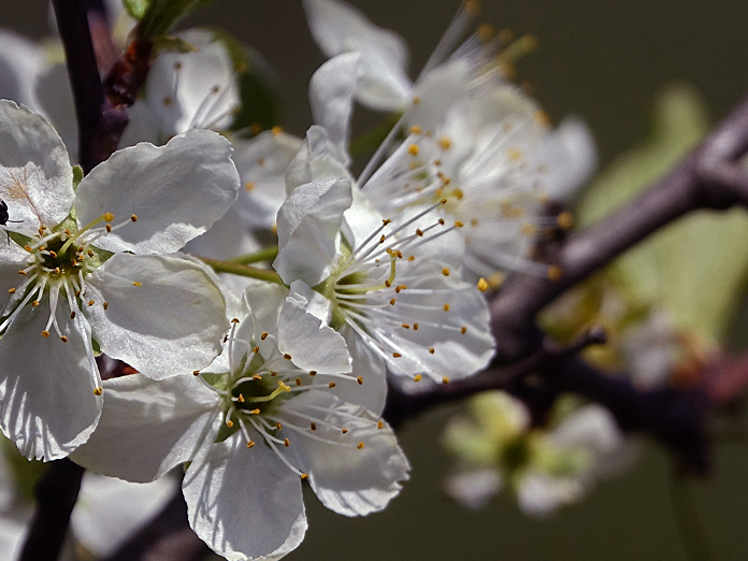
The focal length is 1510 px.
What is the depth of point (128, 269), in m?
0.100
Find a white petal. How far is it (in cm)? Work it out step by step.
Position in the image: (159, 192)
Opposite edges: (78, 221), (234, 166)
Span in the image = sqrt((234 - 78)^2 + (221 - 166)^2) = 165 px
Actual span: about 1.1 cm
Depth = focal length * actual span / span in the image = 1510 * 1.1 / 165 = 10.1 cm
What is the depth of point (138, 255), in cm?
10.0
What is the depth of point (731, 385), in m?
0.175
